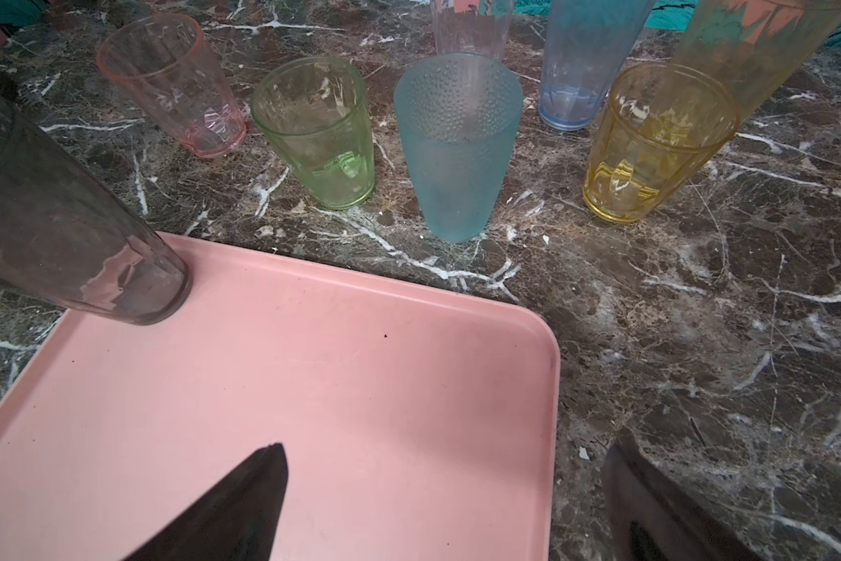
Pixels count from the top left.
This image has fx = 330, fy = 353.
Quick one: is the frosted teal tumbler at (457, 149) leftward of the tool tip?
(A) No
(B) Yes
(A) No
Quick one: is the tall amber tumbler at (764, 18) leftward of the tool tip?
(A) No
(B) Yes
(A) No
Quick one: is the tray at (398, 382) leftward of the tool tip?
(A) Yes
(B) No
(A) Yes
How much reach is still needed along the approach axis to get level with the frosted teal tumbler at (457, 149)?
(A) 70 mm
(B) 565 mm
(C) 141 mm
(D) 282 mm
(C) 141 mm
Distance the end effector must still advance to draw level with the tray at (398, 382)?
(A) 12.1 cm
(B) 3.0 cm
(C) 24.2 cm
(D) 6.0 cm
(A) 12.1 cm
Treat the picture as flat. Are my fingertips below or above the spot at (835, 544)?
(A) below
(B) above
(B) above
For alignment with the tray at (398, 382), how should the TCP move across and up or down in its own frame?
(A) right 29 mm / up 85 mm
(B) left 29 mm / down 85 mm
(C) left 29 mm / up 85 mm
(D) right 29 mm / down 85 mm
(B) left 29 mm / down 85 mm
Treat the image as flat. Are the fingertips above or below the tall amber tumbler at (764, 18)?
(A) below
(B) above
(A) below
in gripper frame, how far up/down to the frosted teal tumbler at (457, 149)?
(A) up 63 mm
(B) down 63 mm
(A) up 63 mm
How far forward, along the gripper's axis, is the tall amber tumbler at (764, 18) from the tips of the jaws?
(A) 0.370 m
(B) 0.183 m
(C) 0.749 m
(B) 0.183 m
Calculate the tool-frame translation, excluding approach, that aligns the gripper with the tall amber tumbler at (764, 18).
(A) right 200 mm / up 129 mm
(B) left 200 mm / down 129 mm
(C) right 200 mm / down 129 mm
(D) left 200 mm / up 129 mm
(A) right 200 mm / up 129 mm
